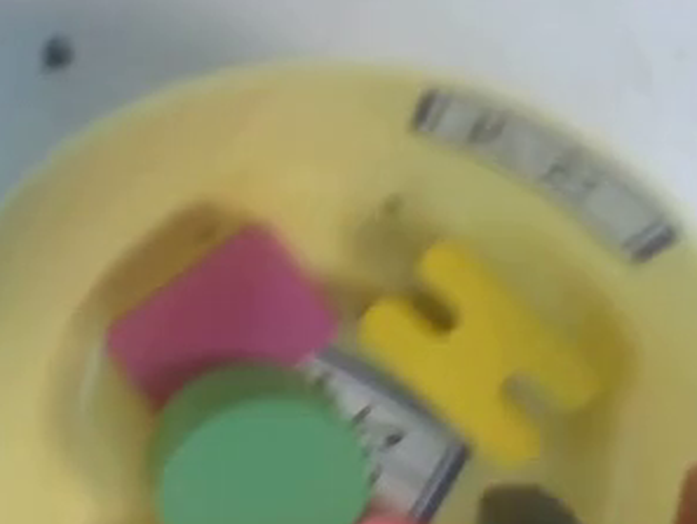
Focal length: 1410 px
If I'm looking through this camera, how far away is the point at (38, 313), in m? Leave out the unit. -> 0.214
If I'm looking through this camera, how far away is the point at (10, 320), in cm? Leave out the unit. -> 20.6
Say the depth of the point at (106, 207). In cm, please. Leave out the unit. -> 21.0
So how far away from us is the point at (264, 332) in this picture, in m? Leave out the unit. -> 0.219
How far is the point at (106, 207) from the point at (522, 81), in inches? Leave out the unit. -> 2.7
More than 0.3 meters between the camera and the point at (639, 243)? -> No
